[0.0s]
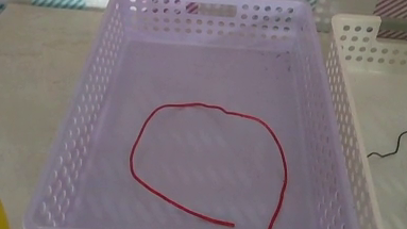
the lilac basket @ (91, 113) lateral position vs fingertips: 13.0 centimeters left
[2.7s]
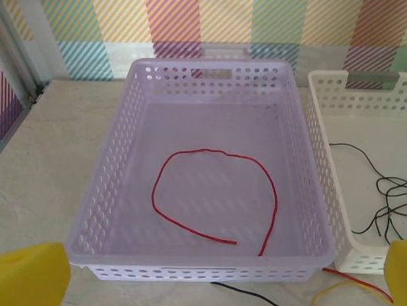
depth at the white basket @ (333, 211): 34.4 centimeters
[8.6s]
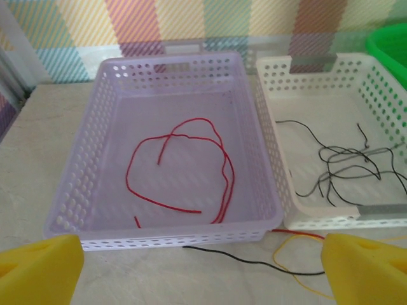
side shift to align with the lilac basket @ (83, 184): 16.0 centimeters left
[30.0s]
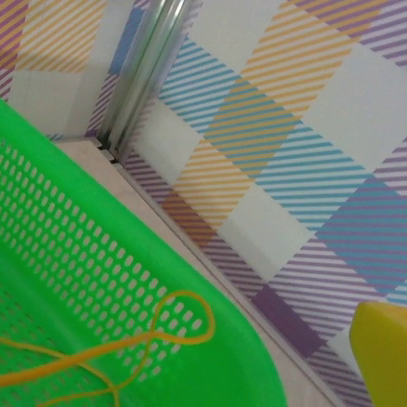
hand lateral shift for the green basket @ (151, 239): 0.9 centimeters left
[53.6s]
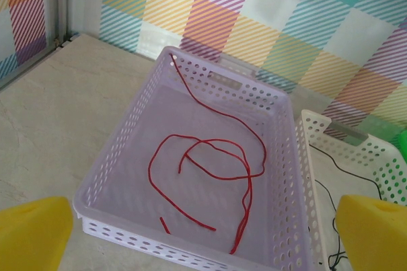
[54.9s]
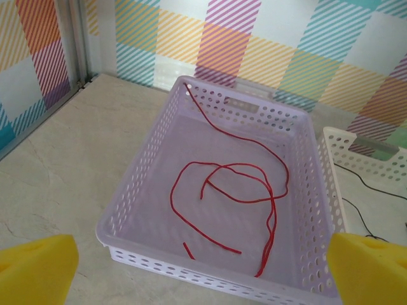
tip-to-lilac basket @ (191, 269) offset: 0.9 centimeters left, then 12.6 centimeters down, then 9.2 centimeters forward
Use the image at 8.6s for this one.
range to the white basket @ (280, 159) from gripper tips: 24.0 centimeters
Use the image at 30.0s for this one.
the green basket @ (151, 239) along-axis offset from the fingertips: 12.6 centimeters
